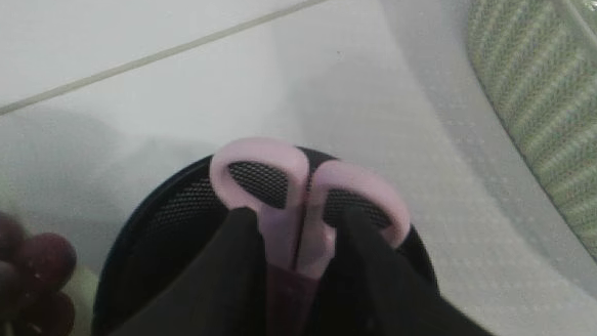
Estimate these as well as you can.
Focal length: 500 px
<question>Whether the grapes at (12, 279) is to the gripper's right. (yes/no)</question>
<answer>No</answer>
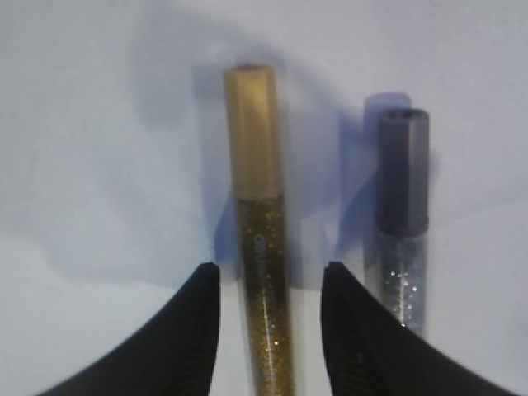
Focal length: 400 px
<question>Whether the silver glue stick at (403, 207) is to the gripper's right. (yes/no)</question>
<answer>Yes</answer>
